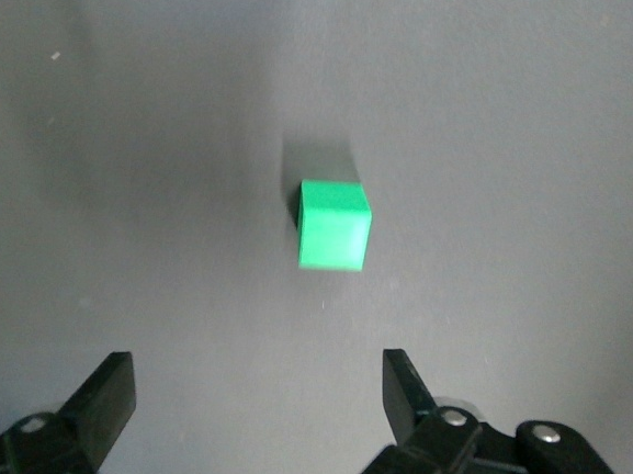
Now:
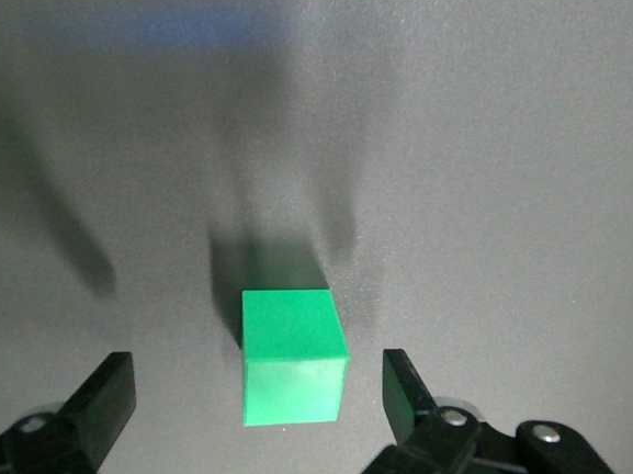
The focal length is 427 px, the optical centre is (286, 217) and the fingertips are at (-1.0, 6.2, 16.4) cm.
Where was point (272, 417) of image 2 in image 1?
[319, 260]
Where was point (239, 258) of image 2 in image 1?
[299, 156]
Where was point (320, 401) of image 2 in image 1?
[352, 248]
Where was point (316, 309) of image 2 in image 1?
[351, 191]
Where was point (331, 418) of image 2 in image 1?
[358, 266]
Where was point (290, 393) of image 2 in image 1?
[332, 240]
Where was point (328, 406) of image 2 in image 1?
[357, 254]
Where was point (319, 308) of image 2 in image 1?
[353, 190]
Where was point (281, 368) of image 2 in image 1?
[327, 217]
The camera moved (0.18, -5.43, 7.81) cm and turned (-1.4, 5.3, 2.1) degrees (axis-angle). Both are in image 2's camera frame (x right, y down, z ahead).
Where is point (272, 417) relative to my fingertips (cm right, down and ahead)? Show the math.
In image 1: (319, 260)
Lens distortion: small
Without the rotation = (319, 260) rotated by (1.4, -5.3, -2.1) degrees = (281, 249)
Disparity in y = 249 - 417 = -168 px
Pixels from centre = 249 - 217 = 32 px
Depth = (focal length * move down - pixels from centre * move ahead) / disparity = (427 * (-5.43) - 32 * 7.81) / (-168) = (-2318.61 - 249.92) / (-168) = -2568.53 / (-168) = 15.3 cm
Right of the camera = (x - centre x) * depth / focal length = (272 - 286) * 15.3 / 427 = -0.5 cm
Down from the camera = (y - centre y) * depth / focal length = (417 - 217) * 15.3 / 427 = 7.2 cm
From the fingertips = (right, down, depth) - fingertips = (-0.5, 7.2, 15.3) - (-1.0, 6.2, 16.4) = (0.5, 1.0, -1.1) cm
Between the fingers? yes
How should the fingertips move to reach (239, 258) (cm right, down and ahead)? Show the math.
In image 1: (299, 156)
Lens distortion: small
Without the rotation = (299, 156) rotated by (1.4, -5.3, -2.1) degrees = (257, 145)
Disparity in y = 145 - 258 = -113 px
Pixels from centre = 145 - 217 = -72 px
Depth = (focal length * move down - pixels from centre * move ahead) / disparity = (427 * (-5.43) - (-72) * 7.81) / (-113) = (-2318.61 - (-562.32)) / (-113) = -1756.29 / (-113) = 15.5 cm
Right of the camera = (x - centre x) * depth / focal length = (239 - 286) * 15.5 / 427 = -1.7 cm
Down from the camera = (y - centre y) * depth / focal length = (258 - 217) * 15.5 / 427 = 1.5 cm
From the fingertips = (right, down, depth) - fingertips = (-1.7, 1.5, 15.5) - (-1.0, 6.2, 16.4) = (-0.7, -4.7, -0.9) cm
Between the fingers? no
